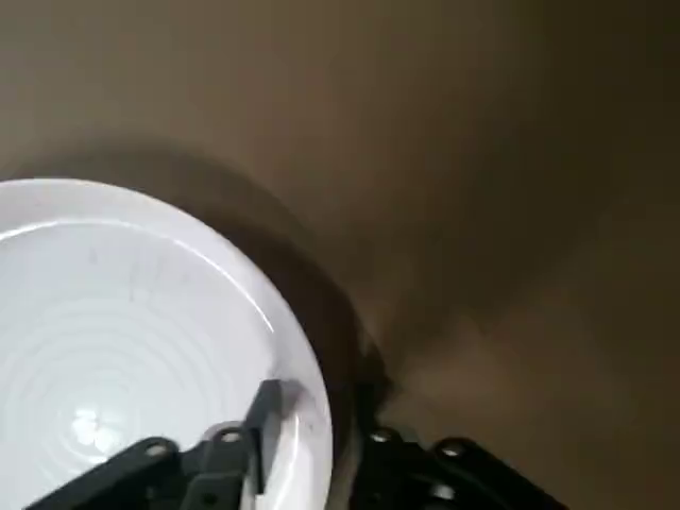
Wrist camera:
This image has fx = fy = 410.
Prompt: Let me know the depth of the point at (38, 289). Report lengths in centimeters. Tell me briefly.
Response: It's 15.0 centimeters away.

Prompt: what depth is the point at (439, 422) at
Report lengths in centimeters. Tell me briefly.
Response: 16.1 centimeters, roughly.

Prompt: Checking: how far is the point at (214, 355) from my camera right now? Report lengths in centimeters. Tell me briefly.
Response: Roughly 15.4 centimeters from the viewpoint.

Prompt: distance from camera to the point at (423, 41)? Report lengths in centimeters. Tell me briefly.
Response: I'd estimate 15.0 centimeters.

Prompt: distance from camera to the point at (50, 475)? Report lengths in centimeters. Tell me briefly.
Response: Estimated at 15.6 centimeters.

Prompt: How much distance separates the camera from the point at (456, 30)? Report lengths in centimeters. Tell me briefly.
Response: Estimated at 14.9 centimeters.

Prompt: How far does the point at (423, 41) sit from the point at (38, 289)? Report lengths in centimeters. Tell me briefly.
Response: That's roughly 16.8 centimeters.

